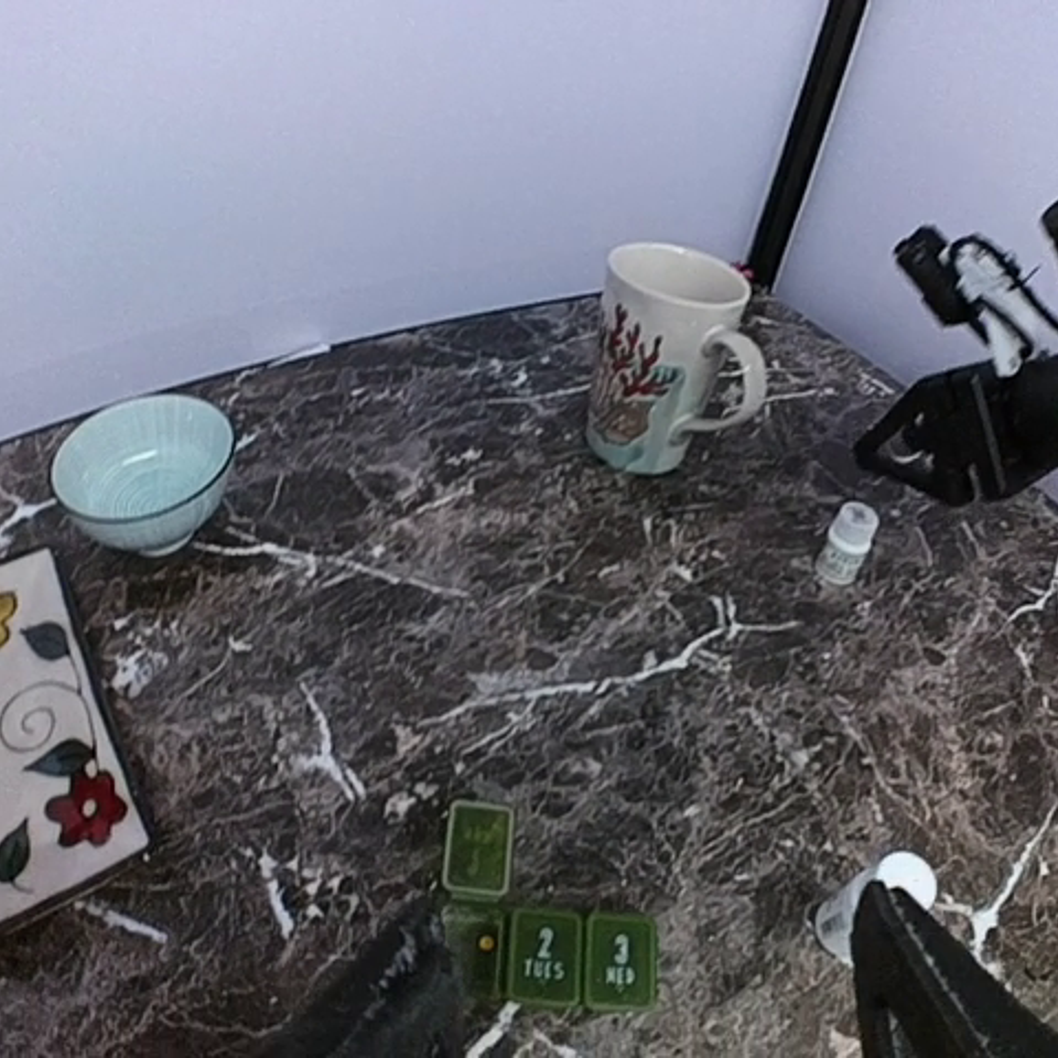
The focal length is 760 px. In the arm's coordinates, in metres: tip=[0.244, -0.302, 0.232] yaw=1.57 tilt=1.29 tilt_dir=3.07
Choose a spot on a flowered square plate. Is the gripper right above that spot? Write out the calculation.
Flowered square plate: pixel (51, 821)
Where the gripper would land: below the picture
Offset right in the picture ≈ -0.222 m
Offset up in the picture ≈ 0.068 m
Picture right, in the arm's axes = (cos(yaw), sin(yaw)) = (cos(1.57), sin(1.57)) = (0.001, 1.000)
Picture up, in the arm's axes = (-sin(yaw), cos(yaw)) = (-1.000, 0.001)
Move = offset right · picture right + offset up · picture up = -0.222 · (0.001, 1.000) + 0.068 · (-1.000, 0.001) = (-0.068, -0.222) m
Goal = tip + move = (0.244, -0.302) + (-0.068, -0.222) = (0.176, -0.524) m
Distance to move = √((-0.068)² + (-0.222)²) = 0.232 m
Lined up (within 0.02 m)? 0.232 ≥ 0.02, so no
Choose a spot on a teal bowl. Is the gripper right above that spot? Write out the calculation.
Teal bowl: pixel (139, 474)
Where the gripper would land: below the picture
Offset right in the picture ≈ -0.266 m
Offset up in the picture ≈ 0.275 m
Picture right, in the arm's axes = (cos(yaw), sin(yaw)) = (cos(1.57), sin(1.57)) = (0.001, 1.000)
Picture up, in the arm's axes = (-sin(yaw), cos(yaw)) = (-1.000, 0.001)
Move = offset right · picture right + offset up · picture up = -0.266 · (0.001, 1.000) + 0.275 · (-1.000, 0.001) = (-0.275, -0.266) m
Goal = tip + move = (0.244, -0.302) + (-0.275, -0.266) = (-0.031, -0.568) m
Distance to move = √((-0.275)² + (-0.266)²) = 0.383 m
Lined up (within 0.02 m)? 0.383 ≥ 0.02, so no
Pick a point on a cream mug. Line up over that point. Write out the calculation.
Cream mug: pixel (640, 380)
Where the gripper would land: below the picture
Offset right in the picture ≈ 0.025 m
Offset up in the picture ≈ 0.383 m
Picture right, in the arm's axes = (cos(yaw), sin(yaw)) = (cos(1.57), sin(1.57)) = (0.001, 1.000)
Picture up, in the arm's axes = (-sin(yaw), cos(yaw)) = (-1.000, 0.001)
Move = offset right · picture right + offset up · picture up = 0.025 · (0.001, 1.000) + 0.383 · (-1.000, 0.001) = (-0.383, 0.025) m
Goal = tip + move = (0.244, -0.302) + (-0.383, 0.025) = (-0.139, -0.277) m
Distance to move = √((-0.383)² + 0.025²) = 0.384 m
Lined up before moving (within 0.02 m)? 0.384 ≥ 0.02, so no
